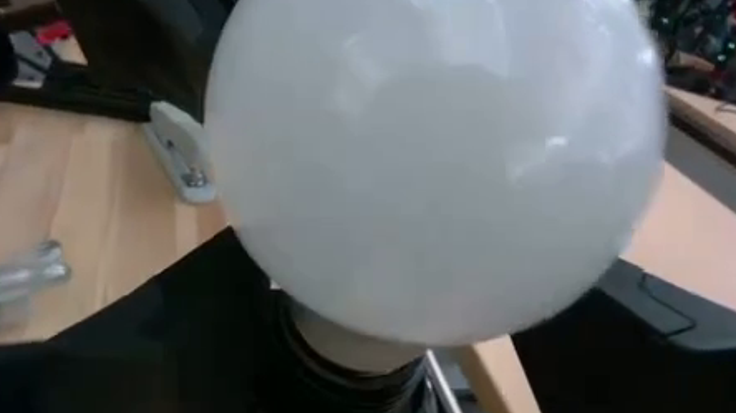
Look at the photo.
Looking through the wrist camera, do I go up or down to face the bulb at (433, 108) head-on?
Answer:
Go up.
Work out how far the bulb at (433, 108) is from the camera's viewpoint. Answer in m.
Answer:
Its depth is about 0.058 metres.
